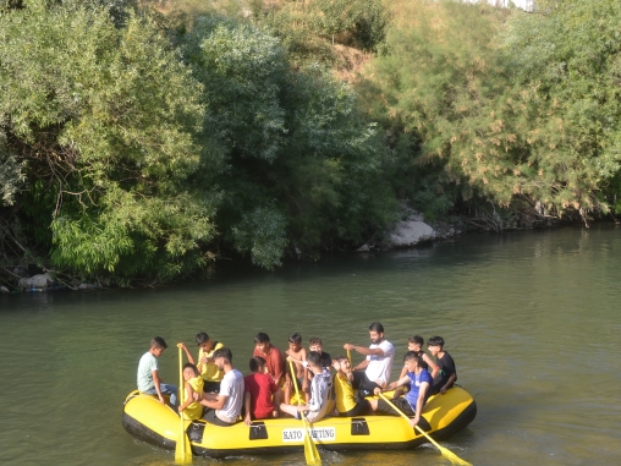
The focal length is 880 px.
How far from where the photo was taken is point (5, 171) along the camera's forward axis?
18.5m

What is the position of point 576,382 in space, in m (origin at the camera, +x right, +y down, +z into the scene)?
(3.99, 2.24, 13.53)

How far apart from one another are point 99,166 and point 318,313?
5.86 m

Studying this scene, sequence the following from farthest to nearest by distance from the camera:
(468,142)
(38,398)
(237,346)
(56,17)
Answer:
(468,142) > (56,17) > (237,346) > (38,398)

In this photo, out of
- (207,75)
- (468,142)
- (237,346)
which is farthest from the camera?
(468,142)

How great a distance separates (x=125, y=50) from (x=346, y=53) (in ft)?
56.6

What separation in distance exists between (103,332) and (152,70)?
5.95 m

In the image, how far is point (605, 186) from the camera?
3058 cm

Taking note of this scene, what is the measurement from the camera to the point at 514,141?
94.3 ft

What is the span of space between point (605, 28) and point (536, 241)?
7.61 metres

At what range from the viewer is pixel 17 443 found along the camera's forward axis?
11080 mm

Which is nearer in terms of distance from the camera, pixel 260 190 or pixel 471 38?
pixel 260 190

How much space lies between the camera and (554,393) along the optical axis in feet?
42.7

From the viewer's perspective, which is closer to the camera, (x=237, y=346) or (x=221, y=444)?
(x=221, y=444)

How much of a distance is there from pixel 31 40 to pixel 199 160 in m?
4.41

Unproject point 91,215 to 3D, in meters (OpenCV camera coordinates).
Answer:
(-5.03, -0.39, 20.06)

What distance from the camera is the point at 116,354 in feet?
49.3

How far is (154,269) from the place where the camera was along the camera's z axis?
68.2 feet

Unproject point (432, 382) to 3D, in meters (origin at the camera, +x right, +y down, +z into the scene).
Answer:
(1.55, 1.91, 11.42)

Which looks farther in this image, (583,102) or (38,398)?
(583,102)

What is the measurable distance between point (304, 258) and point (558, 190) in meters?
9.90

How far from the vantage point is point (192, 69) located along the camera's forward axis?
20.8 metres

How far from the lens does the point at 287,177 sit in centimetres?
2371
